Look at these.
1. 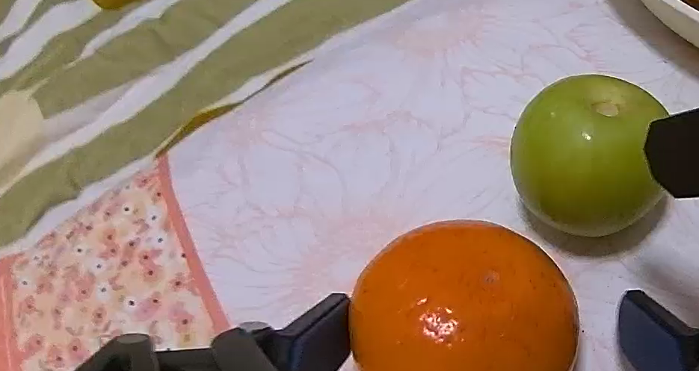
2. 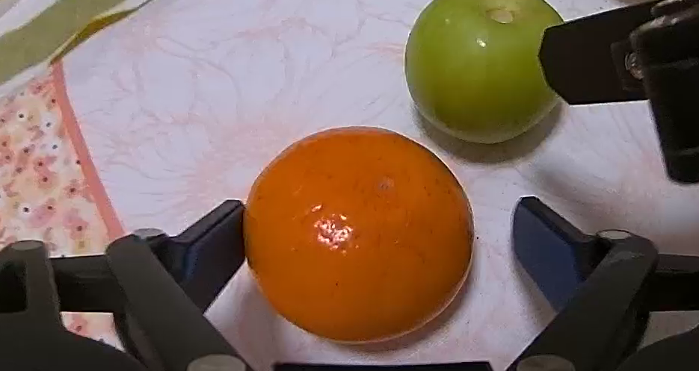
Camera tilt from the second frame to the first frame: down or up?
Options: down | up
up
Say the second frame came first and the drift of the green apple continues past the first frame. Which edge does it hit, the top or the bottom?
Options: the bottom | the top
the bottom
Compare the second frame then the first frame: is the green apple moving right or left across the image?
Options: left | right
right
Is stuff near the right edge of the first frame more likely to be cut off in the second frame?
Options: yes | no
no
